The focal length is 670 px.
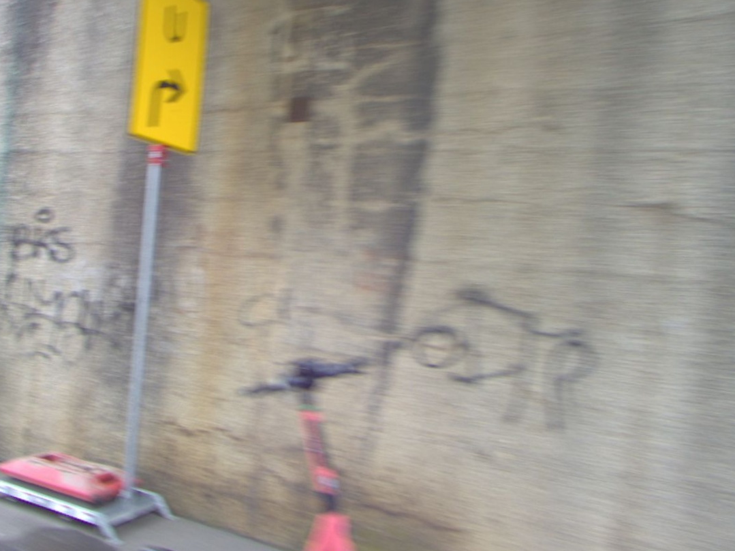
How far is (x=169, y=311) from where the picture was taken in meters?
4.31

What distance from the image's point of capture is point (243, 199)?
4.20 metres

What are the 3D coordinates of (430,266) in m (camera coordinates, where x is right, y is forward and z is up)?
(0.33, 3.70, 0.04)

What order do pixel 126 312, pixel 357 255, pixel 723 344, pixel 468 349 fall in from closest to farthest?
pixel 723 344
pixel 468 349
pixel 357 255
pixel 126 312

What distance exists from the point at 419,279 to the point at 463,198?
47 cm

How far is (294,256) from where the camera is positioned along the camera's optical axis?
404cm

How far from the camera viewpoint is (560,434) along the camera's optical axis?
340 centimetres

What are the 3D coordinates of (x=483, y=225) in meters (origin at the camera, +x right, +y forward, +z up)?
(0.59, 3.65, 0.24)

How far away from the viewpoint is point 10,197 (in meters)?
5.01

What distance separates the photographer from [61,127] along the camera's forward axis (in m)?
4.88

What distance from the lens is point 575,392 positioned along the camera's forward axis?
11.1 ft

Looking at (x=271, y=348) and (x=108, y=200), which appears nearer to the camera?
(x=271, y=348)

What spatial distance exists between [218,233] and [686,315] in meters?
2.62

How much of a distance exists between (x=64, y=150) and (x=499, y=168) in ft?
10.4

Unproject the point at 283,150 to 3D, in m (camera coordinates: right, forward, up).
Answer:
(-0.52, 4.15, 0.73)

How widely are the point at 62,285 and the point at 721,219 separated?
13.3 ft

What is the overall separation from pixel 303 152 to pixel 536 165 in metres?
1.33

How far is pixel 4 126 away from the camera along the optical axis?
5075 millimetres

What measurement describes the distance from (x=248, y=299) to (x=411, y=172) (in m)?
1.22

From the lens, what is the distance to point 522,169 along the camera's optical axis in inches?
142

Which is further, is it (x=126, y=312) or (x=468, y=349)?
(x=126, y=312)

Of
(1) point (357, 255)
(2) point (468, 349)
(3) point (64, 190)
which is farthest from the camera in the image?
(3) point (64, 190)

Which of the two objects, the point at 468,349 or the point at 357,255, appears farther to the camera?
the point at 357,255
